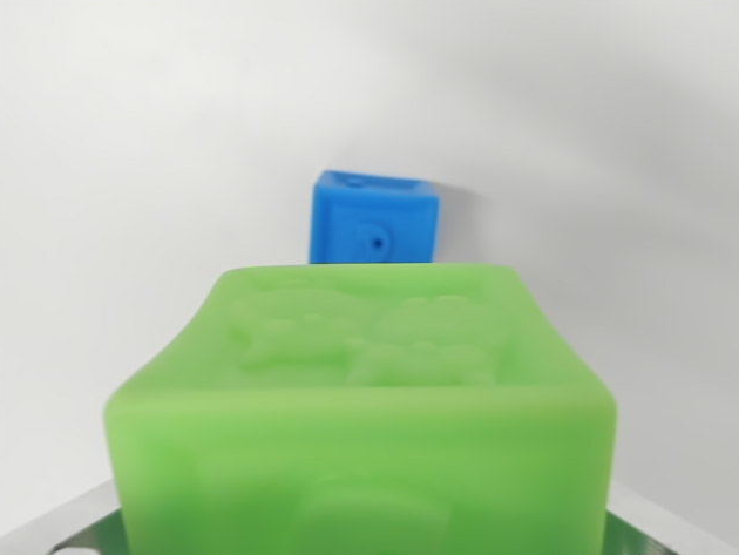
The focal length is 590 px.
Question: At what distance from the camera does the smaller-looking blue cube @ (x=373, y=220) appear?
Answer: 257mm

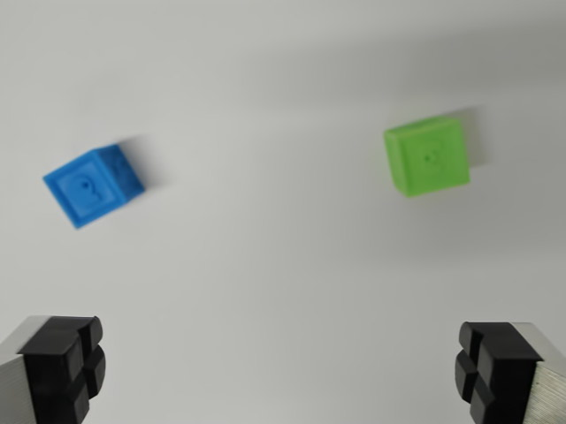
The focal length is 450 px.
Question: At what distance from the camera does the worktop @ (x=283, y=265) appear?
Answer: 459mm

